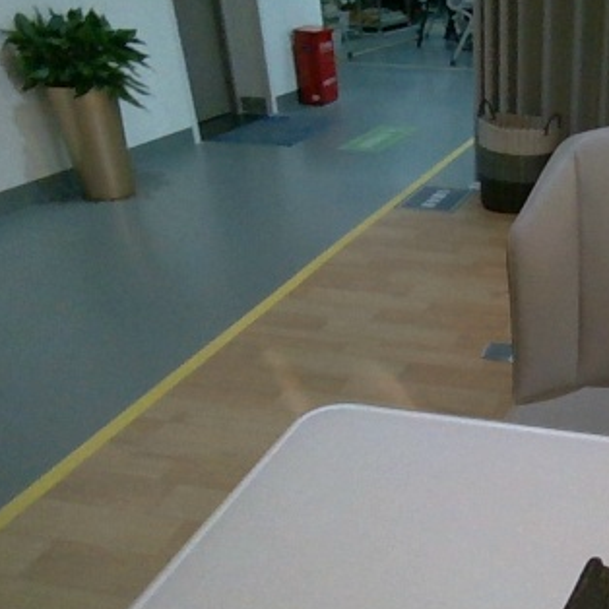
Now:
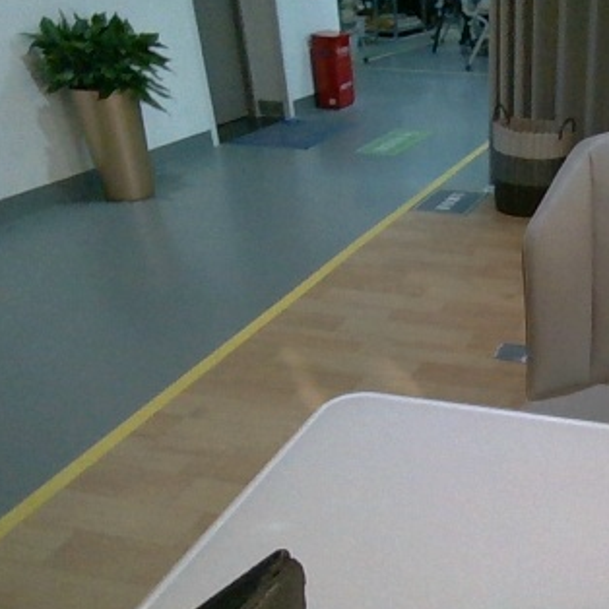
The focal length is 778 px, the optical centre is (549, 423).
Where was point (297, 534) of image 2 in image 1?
[275, 555]
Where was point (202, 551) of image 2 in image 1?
[171, 577]
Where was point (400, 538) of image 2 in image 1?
[379, 559]
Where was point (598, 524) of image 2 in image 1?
[586, 542]
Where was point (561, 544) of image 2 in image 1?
[547, 563]
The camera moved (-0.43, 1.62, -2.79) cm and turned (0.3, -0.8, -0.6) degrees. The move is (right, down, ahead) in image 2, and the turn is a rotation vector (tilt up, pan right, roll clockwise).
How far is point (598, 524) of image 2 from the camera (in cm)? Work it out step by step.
In image 1: (586, 542)
Lens distortion: small
Corrected for the turn = (586, 542) rotated by (-0.3, 0.8, 0.6) degrees = (596, 547)
Parallax in y = 547 − 524 = 23 px
Pixels from centre = 547 − 423 = 124 px
Depth = (focal length × move down − pixels from centre × move ahead) ÷ parallax = (778 × 1.62 − 124 × (-2.79)) ÷ 23 = (1260.36 − (-345.96)) ÷ 23 = 1606.32 ÷ 23 = 69.8 cm
